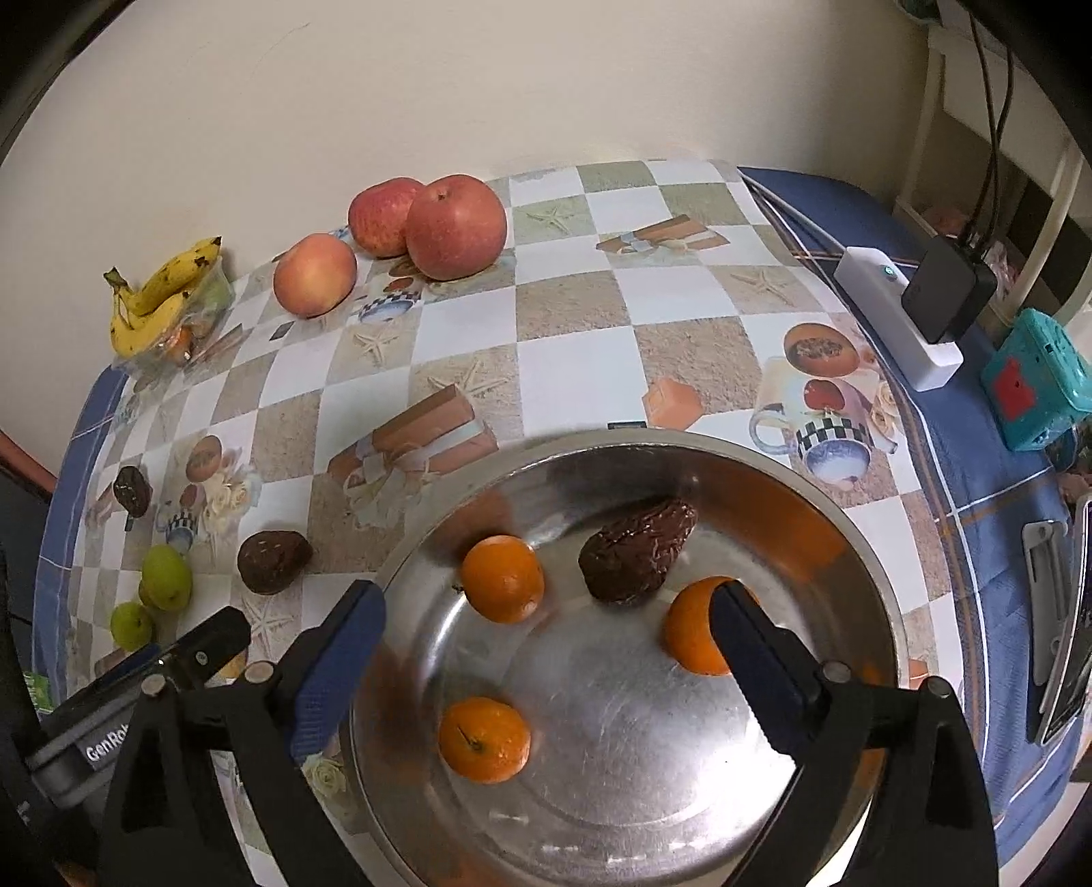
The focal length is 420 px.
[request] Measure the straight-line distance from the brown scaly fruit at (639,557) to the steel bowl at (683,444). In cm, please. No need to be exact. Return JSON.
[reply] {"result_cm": 5}
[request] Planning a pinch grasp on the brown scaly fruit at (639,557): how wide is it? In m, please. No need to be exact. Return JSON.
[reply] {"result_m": 0.03}
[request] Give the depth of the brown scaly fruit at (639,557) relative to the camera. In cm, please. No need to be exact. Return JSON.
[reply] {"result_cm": 16}
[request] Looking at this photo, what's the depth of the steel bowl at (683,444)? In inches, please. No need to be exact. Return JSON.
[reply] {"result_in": 7}
